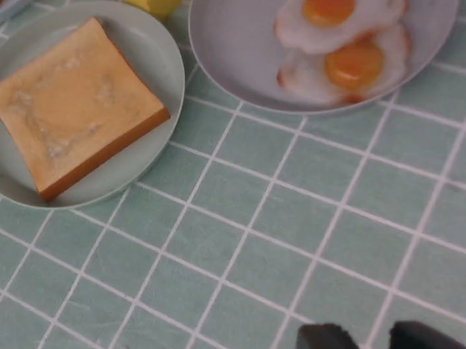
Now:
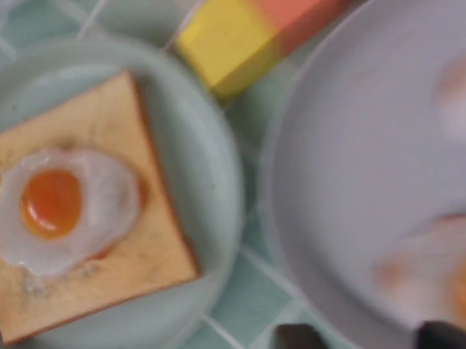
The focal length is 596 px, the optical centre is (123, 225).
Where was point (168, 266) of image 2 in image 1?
[145, 108]
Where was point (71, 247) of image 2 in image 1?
[77, 114]
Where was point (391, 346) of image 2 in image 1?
[292, 113]
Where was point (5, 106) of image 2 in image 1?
[16, 65]
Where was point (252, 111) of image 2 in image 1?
[176, 23]
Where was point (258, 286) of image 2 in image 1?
[204, 118]
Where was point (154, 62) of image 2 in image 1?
[109, 4]
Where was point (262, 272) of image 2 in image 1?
[205, 109]
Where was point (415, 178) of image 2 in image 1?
[279, 25]
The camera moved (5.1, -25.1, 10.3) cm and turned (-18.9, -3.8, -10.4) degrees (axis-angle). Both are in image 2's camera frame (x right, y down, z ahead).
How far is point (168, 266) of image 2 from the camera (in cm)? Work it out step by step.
Same point in image 1: (145, 108)
Lens distortion: small
Corrected for the turn = (145, 108) rotated by (18.9, 3.8, 10.4) degrees = (234, -109)
Parallax in y = -109 - 266 = -375 px
Pixels from centre = -109 - 225 = -334 px
Depth = (focal length × move down - pixels from centre × move ahead) / parallax = (596 × (-25.1) - (-334) × 10.3) / (-375) = (-14959.6 - (-3440.2)) / (-375) = -11519.4 / (-375) = 30.7 cm
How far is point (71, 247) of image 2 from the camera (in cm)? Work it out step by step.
Same point in image 1: (77, 114)
Lens distortion: small
Corrected for the turn = (77, 114) rotated by (18.9, 3.8, 10.4) degrees = (156, -114)
Parallax in y = -114 - 247 = -361 px
Pixels from centre = -114 - 225 = -339 px
Depth = (focal length × move down - pixels from centre × move ahead) / parallax = (596 × (-25.1) - (-339) × 10.3) / (-361) = (-14959.6 - (-3491.7)) / (-361) = -11467.9 / (-361) = 31.8 cm
